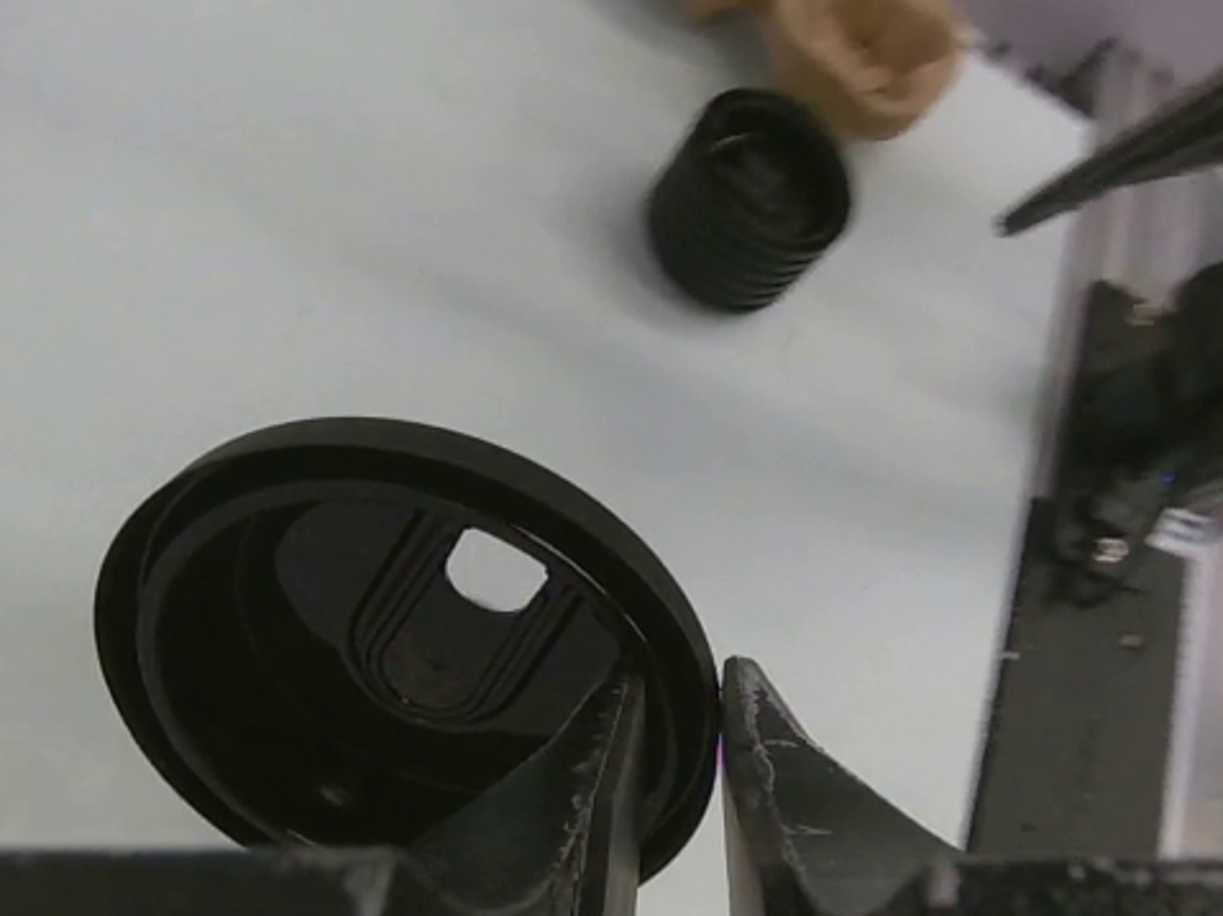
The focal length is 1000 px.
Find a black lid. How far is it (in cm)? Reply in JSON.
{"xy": [305, 674], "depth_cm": 16.1}
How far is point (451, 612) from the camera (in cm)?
15.5
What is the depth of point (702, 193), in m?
0.47
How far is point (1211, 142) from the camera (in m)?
0.20
